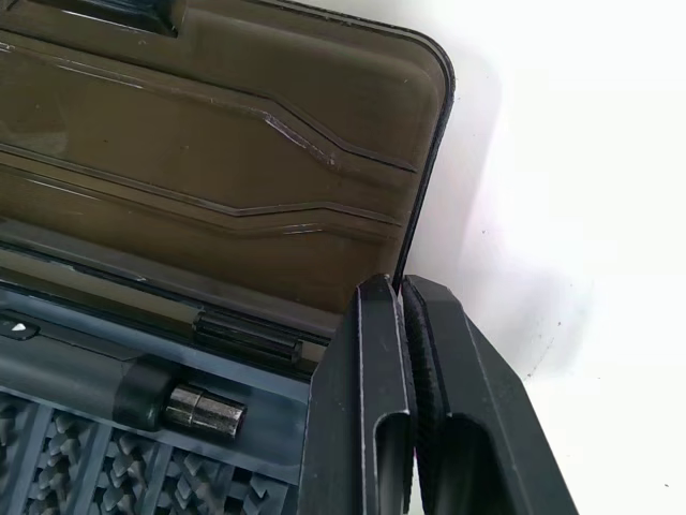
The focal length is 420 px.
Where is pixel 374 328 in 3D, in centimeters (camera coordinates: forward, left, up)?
(7.2, -0.6, -1.2)

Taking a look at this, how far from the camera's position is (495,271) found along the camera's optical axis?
0.115 metres

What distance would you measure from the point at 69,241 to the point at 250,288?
52 mm

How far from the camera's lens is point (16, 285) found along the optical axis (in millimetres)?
111

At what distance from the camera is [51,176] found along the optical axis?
0.116m

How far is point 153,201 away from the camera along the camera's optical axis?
0.375 ft

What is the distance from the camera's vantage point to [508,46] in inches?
4.48

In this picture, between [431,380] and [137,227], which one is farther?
[137,227]

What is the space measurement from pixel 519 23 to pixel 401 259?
73mm

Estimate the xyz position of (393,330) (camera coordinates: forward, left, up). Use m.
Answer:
(0.072, -0.010, -0.012)

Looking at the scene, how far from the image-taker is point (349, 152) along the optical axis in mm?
108

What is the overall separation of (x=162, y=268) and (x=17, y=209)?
0.045 meters

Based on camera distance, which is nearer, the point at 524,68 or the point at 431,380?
the point at 431,380

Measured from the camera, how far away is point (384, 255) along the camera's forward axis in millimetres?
108

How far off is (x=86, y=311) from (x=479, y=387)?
0.313 feet

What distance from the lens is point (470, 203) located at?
11.5 centimetres

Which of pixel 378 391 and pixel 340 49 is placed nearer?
pixel 378 391

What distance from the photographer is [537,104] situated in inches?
4.50

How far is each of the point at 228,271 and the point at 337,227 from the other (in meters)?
0.032

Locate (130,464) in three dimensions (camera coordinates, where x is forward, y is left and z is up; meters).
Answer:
(0.108, 0.054, -0.053)

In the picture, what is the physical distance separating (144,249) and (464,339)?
0.292ft
